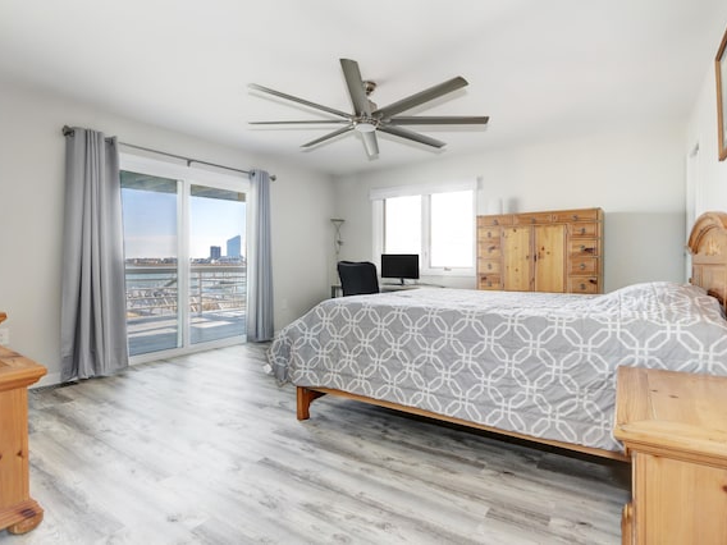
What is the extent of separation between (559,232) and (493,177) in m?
1.20

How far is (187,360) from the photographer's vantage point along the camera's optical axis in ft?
13.5

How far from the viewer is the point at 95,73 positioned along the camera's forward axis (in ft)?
9.55

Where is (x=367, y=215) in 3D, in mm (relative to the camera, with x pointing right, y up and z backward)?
(67, 844, -5977)

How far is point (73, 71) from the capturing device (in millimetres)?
2874

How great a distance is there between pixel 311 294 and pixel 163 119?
2964 mm

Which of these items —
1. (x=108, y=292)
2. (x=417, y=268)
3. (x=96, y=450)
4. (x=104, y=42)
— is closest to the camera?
(x=96, y=450)

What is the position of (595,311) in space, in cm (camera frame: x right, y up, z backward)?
(113, -19, -196)

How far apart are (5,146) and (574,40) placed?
413cm

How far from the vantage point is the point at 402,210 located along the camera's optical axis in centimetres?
573

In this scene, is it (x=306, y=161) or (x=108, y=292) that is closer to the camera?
(x=108, y=292)

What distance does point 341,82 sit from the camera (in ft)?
10.0

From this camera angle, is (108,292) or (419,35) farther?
(108,292)

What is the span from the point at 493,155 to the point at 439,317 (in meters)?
3.38

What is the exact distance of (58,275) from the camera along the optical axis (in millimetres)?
3398

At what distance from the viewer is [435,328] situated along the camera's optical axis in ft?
7.04

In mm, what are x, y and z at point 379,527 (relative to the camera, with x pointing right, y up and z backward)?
(60, -957, -1512)

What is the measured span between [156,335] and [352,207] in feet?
10.6

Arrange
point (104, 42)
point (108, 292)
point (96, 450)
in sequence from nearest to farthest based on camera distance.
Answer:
1. point (96, 450)
2. point (104, 42)
3. point (108, 292)

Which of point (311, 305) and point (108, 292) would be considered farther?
point (311, 305)

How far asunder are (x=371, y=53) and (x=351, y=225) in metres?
3.62

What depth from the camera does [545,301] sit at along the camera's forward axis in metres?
2.67

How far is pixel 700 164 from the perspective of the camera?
9.90ft
